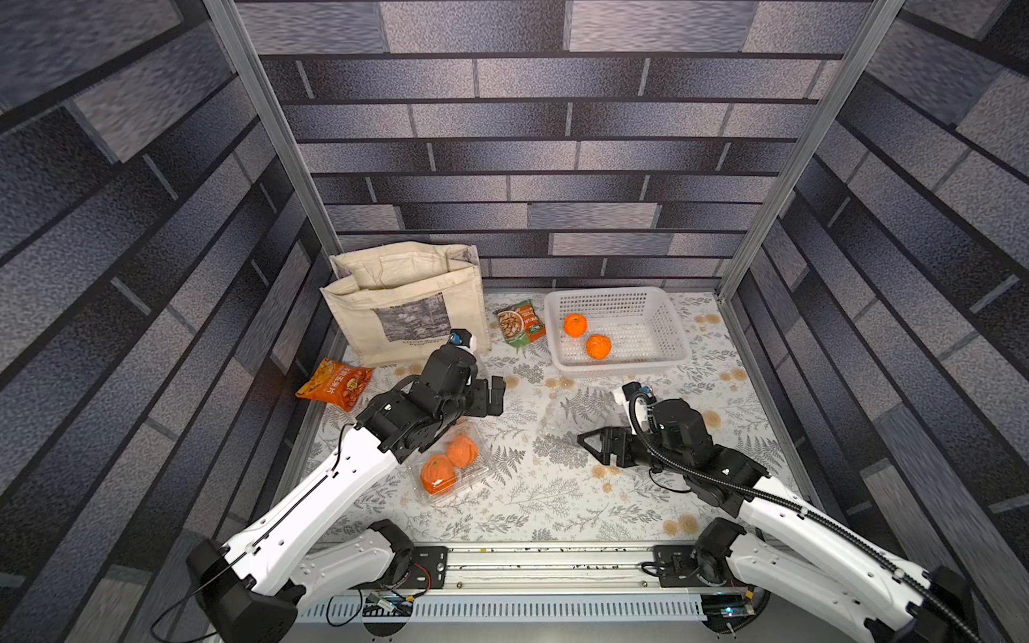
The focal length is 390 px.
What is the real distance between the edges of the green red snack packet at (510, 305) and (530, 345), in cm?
14.1
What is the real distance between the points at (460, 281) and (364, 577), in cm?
57.9
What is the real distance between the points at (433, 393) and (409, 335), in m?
0.50
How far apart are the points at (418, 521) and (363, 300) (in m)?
0.49
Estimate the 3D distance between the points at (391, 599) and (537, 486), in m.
0.35
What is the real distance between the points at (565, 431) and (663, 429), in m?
0.37
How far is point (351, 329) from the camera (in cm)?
96.7
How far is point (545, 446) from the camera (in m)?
0.92
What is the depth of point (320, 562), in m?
0.52
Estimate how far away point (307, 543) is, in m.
0.43
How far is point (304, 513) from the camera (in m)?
0.42
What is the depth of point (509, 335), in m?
1.11
